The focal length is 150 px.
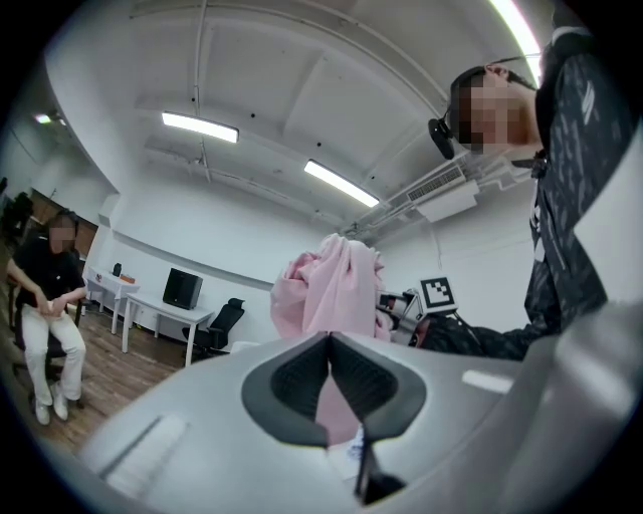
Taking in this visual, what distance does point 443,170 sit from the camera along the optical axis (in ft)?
5.761

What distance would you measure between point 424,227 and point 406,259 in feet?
2.463

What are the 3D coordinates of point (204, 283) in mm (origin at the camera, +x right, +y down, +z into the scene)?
(-2103, 480, 2217)

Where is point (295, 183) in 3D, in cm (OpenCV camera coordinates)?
(-56.4, -141.9, 274.2)

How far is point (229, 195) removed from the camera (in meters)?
2.633

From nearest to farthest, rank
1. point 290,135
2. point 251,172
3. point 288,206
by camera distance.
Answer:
point 290,135, point 251,172, point 288,206

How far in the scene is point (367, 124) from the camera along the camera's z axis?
1638 mm

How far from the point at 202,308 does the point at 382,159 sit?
3.763 m

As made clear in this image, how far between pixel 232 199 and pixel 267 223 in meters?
0.882

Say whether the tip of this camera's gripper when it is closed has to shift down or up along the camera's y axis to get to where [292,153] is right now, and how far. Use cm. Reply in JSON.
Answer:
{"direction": "up", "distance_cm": 156.5}

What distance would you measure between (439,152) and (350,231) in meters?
2.400

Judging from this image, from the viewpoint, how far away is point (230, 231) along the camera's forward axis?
2536mm

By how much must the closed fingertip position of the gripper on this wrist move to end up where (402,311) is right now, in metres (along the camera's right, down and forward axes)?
(0.128, 0.044, 0.131)

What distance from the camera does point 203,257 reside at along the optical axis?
2.230m

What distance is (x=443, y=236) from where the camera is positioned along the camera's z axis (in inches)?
90.75

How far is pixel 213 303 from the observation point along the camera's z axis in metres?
2.215

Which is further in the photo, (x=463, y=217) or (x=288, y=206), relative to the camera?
(x=288, y=206)

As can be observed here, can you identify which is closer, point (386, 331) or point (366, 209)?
point (386, 331)

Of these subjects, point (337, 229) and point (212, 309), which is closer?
point (212, 309)

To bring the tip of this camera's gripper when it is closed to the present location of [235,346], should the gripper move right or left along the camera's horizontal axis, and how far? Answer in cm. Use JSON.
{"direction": "left", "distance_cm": 24.4}

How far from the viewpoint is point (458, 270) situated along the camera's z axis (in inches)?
75.72

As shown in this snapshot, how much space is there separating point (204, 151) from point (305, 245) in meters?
2.552

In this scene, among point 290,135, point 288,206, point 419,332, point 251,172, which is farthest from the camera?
point 288,206

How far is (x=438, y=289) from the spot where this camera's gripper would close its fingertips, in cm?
21.6

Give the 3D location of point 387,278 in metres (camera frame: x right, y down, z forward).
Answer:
(1.357, 0.490, 3.150)

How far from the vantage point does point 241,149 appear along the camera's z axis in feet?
6.639

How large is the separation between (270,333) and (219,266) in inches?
60.01
